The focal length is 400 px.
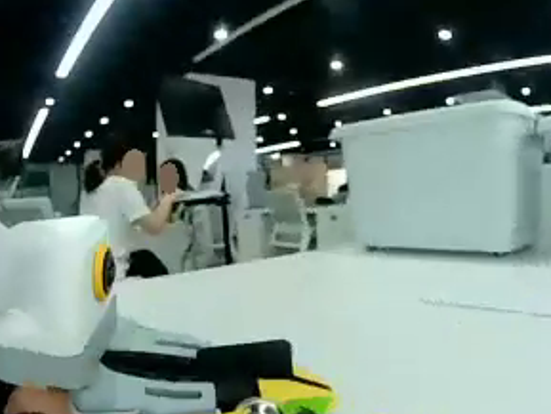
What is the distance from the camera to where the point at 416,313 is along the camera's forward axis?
0.39 m

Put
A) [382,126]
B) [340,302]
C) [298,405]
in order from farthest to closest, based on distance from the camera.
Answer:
1. [382,126]
2. [340,302]
3. [298,405]

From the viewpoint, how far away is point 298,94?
524.3cm

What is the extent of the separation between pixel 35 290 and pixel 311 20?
4.56 metres

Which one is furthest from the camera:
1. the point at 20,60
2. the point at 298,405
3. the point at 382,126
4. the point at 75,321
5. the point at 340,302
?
the point at 20,60

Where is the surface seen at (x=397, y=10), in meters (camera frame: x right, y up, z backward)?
(1.261, 2.133, -3.821)

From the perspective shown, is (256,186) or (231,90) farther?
(231,90)

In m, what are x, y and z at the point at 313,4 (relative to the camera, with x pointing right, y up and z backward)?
(0.358, 2.131, -3.846)

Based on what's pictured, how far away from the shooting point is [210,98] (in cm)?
219.2

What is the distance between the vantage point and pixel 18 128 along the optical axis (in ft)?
15.63

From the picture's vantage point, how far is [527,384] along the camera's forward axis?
203 mm

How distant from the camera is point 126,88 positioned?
5.04 metres

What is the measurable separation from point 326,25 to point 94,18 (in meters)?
2.52

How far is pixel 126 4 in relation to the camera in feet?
11.32

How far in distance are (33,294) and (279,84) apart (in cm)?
535.8

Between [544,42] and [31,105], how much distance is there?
6726mm

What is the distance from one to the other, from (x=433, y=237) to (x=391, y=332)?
46.5 cm

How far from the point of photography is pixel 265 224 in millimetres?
3704

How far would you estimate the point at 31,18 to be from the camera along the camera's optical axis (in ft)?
10.05

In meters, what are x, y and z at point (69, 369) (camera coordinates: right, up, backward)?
(-0.088, -0.066, -0.144)

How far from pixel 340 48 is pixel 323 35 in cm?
37.9

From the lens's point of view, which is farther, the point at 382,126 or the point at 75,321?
the point at 382,126
